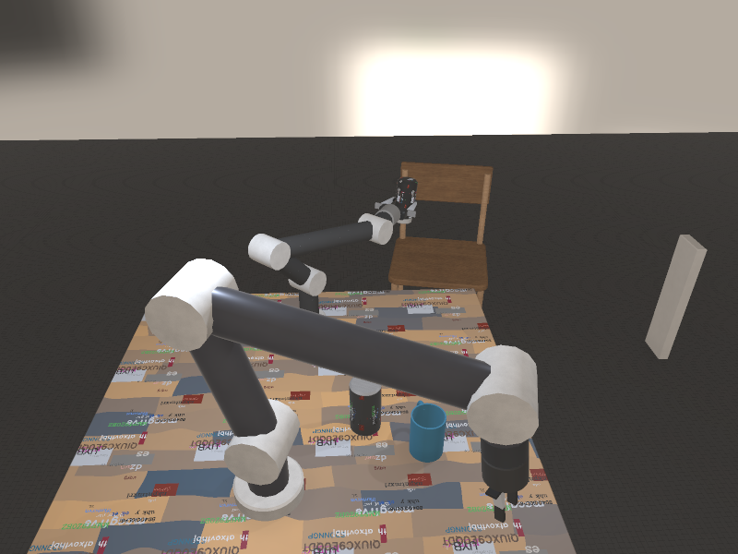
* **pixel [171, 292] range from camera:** 81 centimetres
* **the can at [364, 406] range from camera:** 114 centimetres
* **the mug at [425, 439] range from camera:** 110 centimetres
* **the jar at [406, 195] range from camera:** 165 centimetres
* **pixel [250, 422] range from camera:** 93 centimetres
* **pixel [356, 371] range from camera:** 83 centimetres
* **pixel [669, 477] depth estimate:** 216 centimetres
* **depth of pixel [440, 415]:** 114 centimetres
